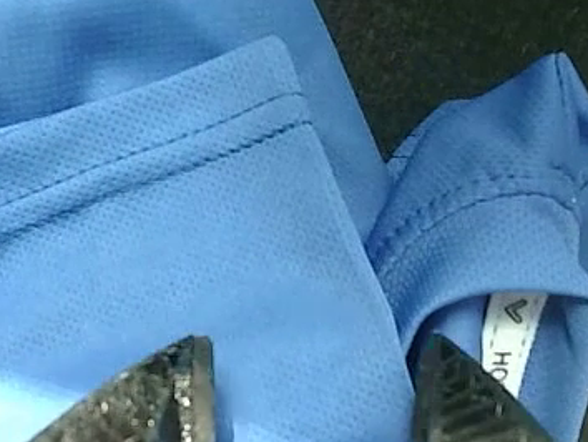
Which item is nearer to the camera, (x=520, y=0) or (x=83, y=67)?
(x=83, y=67)

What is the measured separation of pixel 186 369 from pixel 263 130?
44mm

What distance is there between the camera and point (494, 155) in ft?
0.479

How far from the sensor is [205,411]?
120 millimetres

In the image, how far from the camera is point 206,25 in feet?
0.493

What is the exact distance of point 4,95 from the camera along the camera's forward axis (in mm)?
143

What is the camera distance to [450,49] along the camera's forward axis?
0.617 ft

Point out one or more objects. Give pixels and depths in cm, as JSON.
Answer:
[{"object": "white label", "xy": [515, 334], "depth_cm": 13.6}]

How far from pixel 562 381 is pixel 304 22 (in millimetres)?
85

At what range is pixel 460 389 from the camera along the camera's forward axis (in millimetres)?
116

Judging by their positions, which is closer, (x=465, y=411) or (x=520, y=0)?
(x=465, y=411)

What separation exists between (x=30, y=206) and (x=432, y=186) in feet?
0.246

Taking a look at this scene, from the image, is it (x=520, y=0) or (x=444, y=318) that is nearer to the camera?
(x=444, y=318)

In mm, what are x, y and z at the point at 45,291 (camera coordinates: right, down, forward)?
(-45, 13, 134)

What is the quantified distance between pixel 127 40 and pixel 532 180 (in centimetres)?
8.2

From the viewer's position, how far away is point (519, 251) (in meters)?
0.133

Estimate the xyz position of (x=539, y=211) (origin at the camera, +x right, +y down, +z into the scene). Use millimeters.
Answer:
(44, -2, 141)

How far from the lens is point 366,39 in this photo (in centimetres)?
18.6
